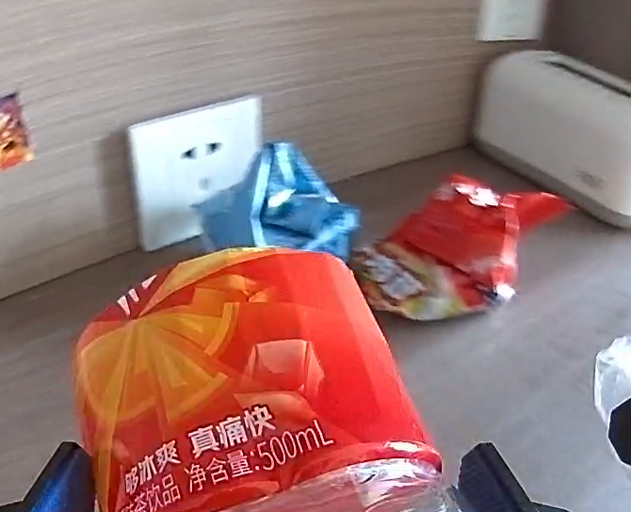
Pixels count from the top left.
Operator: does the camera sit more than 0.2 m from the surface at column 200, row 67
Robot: Yep
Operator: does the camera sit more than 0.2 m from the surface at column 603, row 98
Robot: Yep
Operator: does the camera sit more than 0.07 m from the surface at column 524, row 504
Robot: Yep
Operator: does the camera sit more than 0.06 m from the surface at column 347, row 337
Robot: Yep
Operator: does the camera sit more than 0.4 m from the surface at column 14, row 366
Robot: Nope
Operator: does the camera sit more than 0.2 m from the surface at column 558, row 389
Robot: Yep
